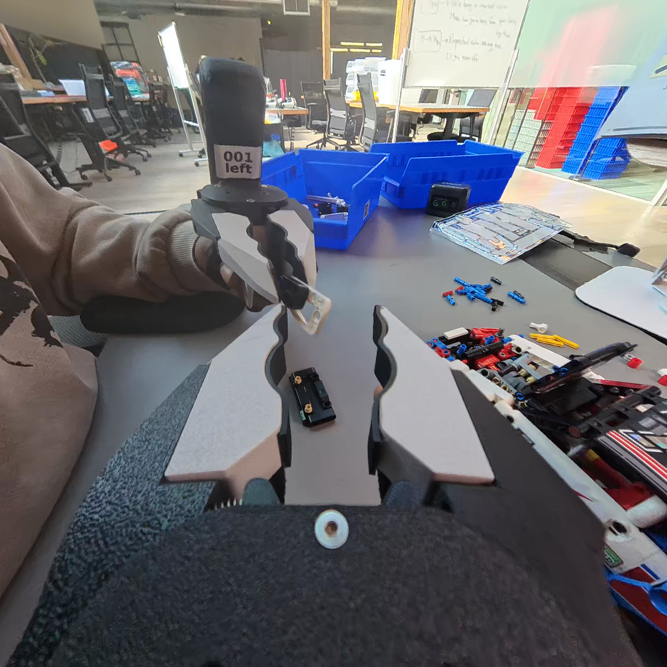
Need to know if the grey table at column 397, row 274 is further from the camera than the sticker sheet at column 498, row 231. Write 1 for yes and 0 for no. 0
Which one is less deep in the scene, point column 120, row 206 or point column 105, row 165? point column 120, row 206
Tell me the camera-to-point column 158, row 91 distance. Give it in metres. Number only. 4.82
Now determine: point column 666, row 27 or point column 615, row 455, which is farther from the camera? point column 666, row 27
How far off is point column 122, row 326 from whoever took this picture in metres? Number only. 0.31
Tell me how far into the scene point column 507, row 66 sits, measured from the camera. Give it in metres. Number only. 2.39
